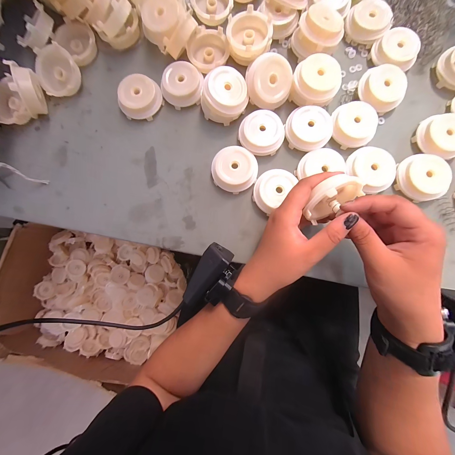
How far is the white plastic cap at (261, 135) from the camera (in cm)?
25.8
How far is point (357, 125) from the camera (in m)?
0.25
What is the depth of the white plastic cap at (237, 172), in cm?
25.5
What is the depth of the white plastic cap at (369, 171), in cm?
25.0
